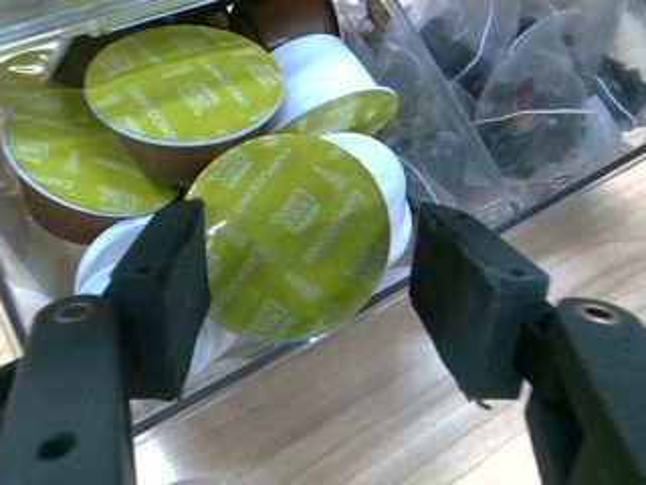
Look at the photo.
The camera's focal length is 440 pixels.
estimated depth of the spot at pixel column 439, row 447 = 16.3 centimetres
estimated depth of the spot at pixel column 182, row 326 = 7.7 centimetres
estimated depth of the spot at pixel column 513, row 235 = 22.3 centimetres
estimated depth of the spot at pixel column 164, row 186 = 13.0 centimetres
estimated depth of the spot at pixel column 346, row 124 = 14.3 centimetres
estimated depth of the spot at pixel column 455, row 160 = 16.1 centimetres
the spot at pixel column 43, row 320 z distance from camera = 6.5 centimetres
